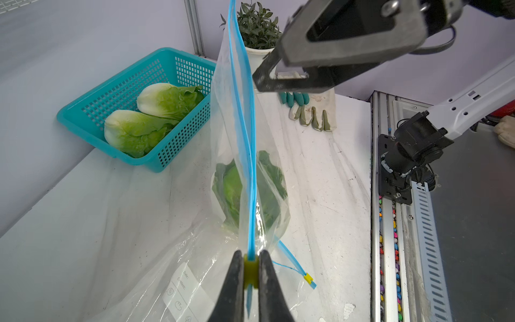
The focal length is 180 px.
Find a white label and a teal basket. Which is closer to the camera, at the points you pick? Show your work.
White label: pixel (186, 300), depth ≈ 31.9 cm
Teal basket: pixel (172, 66), depth ≈ 59.4 cm
Comparison: 31.9 < 59.4
Answer: white label
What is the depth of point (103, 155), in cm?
46.9
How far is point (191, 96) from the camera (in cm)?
47.5
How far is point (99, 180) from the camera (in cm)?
43.1
